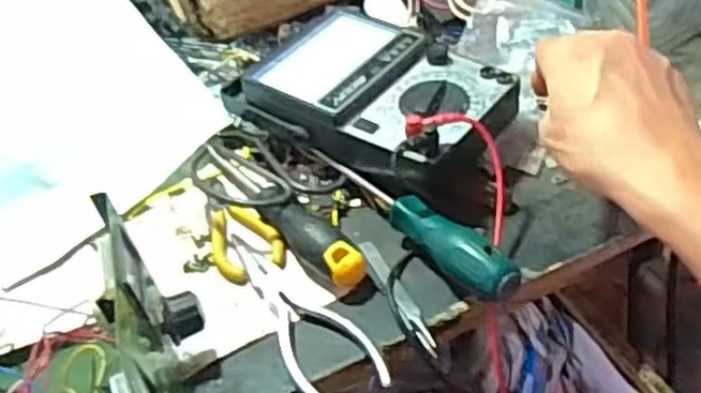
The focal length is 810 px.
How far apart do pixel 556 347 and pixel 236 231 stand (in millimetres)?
232

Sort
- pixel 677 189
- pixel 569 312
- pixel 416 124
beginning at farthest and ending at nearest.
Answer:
pixel 569 312
pixel 416 124
pixel 677 189

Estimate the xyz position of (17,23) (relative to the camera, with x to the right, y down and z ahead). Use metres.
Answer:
(-0.250, -0.131, 0.609)

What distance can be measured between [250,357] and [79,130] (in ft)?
0.831

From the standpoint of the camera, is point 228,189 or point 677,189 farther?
point 228,189

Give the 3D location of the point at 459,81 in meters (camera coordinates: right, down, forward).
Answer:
(0.074, -0.078, 0.542)

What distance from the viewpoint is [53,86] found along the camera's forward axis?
24.16 inches

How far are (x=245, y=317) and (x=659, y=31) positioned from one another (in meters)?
0.376

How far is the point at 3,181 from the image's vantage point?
0.579 m

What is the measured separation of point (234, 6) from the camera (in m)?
0.668

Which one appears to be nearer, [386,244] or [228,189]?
[386,244]

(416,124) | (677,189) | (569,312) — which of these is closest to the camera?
(677,189)

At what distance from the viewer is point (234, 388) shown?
1.460ft

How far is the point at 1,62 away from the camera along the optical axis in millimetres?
601

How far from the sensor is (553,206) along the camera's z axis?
0.509 m

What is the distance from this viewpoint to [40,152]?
596 millimetres

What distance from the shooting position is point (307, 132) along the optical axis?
54.1cm

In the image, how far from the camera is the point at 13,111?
0.598 meters

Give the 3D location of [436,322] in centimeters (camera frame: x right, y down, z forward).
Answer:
(4.8, 7.0, 45.6)

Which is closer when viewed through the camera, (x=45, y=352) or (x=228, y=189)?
(x=45, y=352)

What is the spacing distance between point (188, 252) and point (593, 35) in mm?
284

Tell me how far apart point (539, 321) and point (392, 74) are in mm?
197

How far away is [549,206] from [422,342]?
0.430ft
